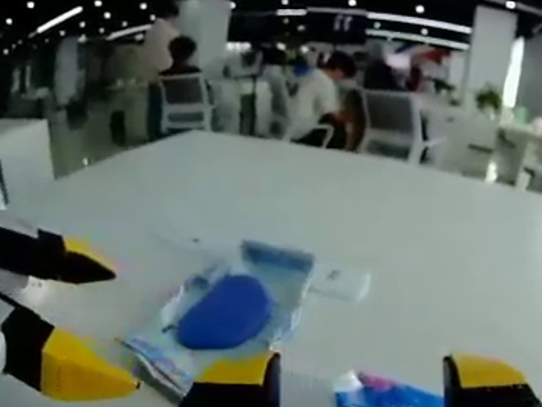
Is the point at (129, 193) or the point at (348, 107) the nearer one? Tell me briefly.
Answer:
The point at (129, 193) is closest.
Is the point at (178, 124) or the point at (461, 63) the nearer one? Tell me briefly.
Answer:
The point at (178, 124) is closest.
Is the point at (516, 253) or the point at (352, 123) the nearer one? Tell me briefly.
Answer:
The point at (516, 253) is closest.
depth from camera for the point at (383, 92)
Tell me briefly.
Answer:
1.96 metres, roughly.
